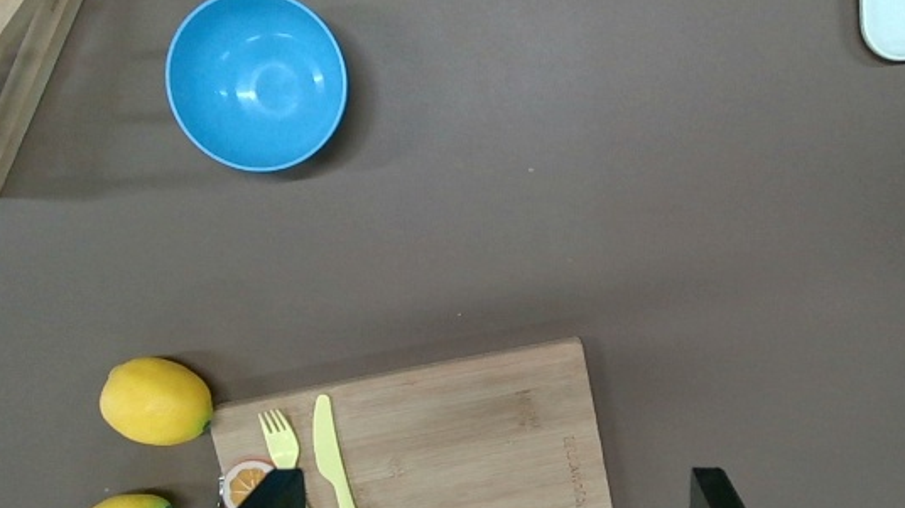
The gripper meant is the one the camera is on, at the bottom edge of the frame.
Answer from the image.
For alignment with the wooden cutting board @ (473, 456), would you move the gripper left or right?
Left
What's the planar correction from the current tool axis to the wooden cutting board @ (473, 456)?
4.9 cm left, then 16.5 cm down
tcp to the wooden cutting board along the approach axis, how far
39.3 cm
